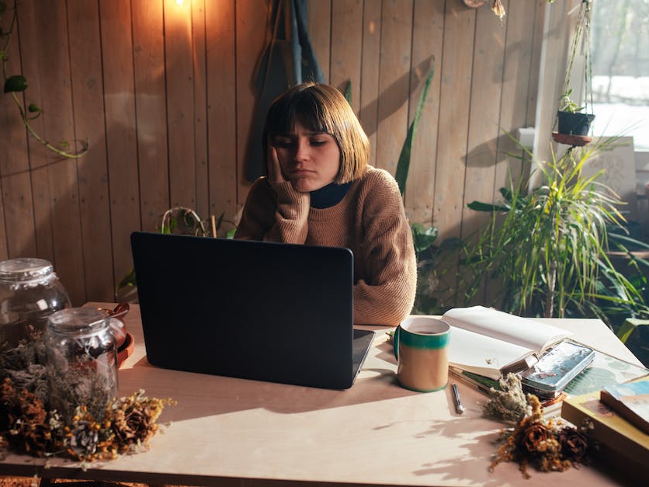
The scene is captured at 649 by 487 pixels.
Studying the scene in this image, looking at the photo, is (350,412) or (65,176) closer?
(350,412)

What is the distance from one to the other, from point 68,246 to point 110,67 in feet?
3.04

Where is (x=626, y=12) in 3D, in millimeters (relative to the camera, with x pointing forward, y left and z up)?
(2749, -1340, 1021)

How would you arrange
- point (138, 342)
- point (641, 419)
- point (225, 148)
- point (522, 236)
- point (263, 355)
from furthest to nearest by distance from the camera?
point (225, 148) > point (522, 236) > point (138, 342) > point (263, 355) > point (641, 419)

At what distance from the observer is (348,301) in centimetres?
104

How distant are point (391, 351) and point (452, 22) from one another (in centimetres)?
194

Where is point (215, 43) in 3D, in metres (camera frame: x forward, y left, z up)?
(2.88, 0.50, 0.93)

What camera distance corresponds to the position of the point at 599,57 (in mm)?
2810

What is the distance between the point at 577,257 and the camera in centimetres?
248

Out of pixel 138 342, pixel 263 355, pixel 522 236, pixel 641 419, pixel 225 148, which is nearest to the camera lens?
pixel 641 419

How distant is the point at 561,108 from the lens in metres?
2.64

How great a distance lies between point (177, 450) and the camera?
95 cm

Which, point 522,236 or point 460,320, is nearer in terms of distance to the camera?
point 460,320

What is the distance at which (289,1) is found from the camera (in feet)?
8.89

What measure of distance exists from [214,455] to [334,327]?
287 millimetres

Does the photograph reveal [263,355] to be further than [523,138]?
No

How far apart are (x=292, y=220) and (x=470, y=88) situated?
1589 mm

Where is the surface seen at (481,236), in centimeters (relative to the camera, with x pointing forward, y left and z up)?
(296, -75, 3)

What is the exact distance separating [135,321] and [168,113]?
1.71 metres

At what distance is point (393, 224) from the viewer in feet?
5.11

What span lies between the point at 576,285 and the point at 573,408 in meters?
1.83

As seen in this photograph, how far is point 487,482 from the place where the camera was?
2.88ft

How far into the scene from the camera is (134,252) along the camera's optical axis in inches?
44.5
